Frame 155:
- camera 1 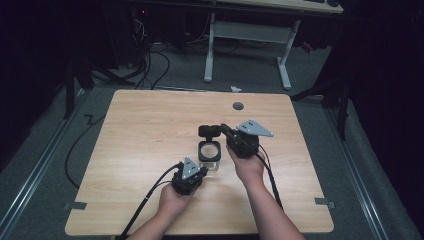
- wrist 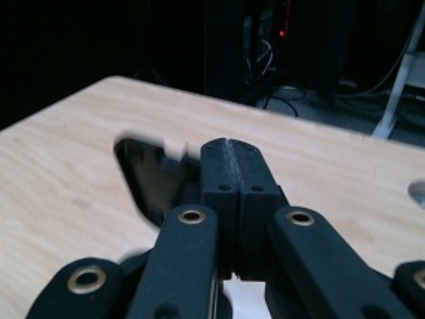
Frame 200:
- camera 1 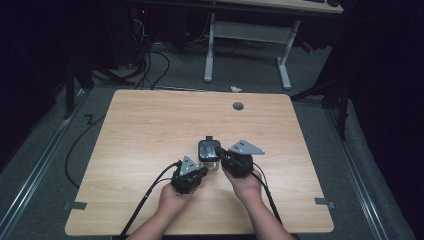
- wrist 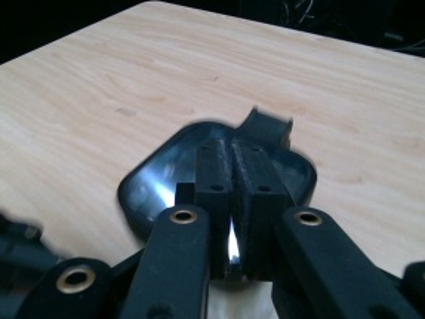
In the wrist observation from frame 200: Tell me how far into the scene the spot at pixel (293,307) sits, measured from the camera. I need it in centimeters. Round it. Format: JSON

{"estimate_cm": 7}

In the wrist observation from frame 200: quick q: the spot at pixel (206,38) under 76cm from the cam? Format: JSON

{"estimate": true}

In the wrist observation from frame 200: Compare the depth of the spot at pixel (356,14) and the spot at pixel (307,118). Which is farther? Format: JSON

{"estimate": "spot at pixel (356,14)"}

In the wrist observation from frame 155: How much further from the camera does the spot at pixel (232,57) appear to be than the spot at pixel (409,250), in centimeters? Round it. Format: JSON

{"estimate_cm": 128}

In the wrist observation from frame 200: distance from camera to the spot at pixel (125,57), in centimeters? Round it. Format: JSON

{"estimate_cm": 43}

